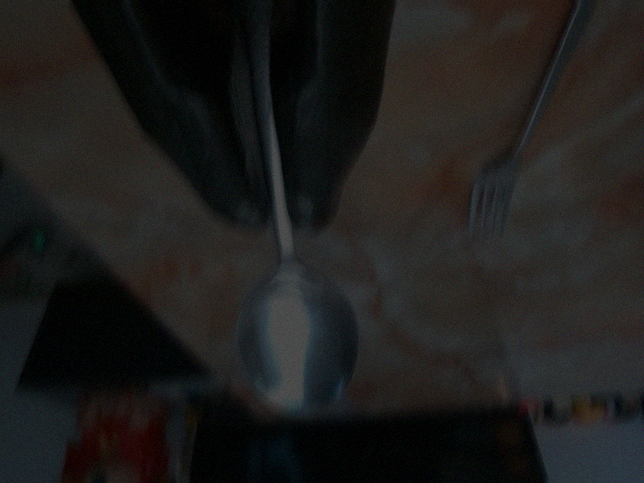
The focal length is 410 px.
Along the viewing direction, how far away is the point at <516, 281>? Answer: approximately 13.1 inches
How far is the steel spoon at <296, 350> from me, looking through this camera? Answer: approximately 5.1 inches
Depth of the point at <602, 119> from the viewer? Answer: approximately 7.6 inches
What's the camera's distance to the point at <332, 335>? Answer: approximately 5.2 inches
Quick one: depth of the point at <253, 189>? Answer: approximately 3.2 inches
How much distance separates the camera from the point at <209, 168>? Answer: approximately 2.7 inches
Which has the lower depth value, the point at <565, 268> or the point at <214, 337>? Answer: the point at <565, 268>
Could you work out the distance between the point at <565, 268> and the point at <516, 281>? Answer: approximately 1.4 inches
